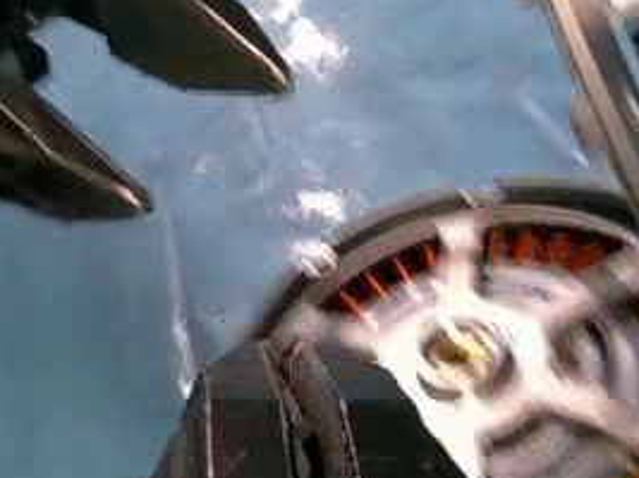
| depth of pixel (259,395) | 8.2cm. |
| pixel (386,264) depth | 19.5cm. |
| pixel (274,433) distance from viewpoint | 7.7cm. |
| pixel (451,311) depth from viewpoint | 18.3cm. |
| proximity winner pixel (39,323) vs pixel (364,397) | Pixel (364,397). |
